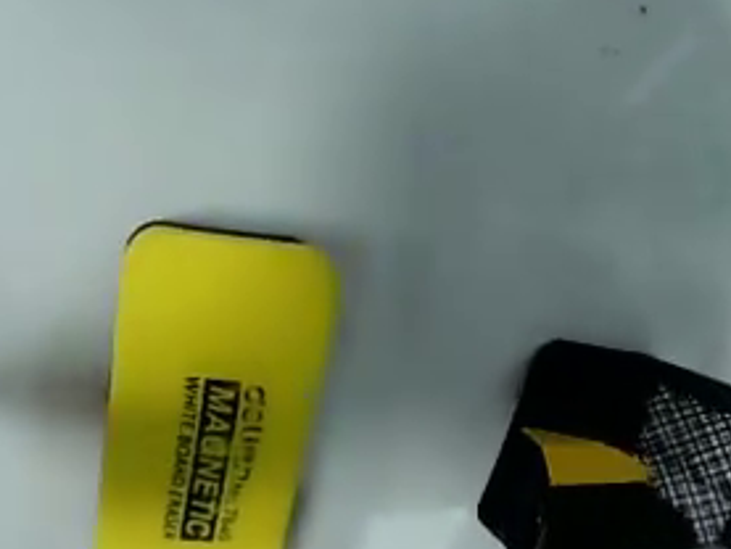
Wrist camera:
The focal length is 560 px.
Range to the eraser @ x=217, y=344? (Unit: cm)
The camera is 12.0 cm from the eraser @ x=217, y=344.
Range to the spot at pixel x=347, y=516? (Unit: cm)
The camera is 17.2 cm from the spot at pixel x=347, y=516.
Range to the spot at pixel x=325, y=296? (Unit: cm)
The camera is 12.8 cm from the spot at pixel x=325, y=296.
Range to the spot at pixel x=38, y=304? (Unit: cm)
The camera is 12.7 cm from the spot at pixel x=38, y=304.
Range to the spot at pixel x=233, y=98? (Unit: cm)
The camera is 13.8 cm from the spot at pixel x=233, y=98.
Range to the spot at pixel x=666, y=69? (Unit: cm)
The camera is 20.0 cm from the spot at pixel x=666, y=69.
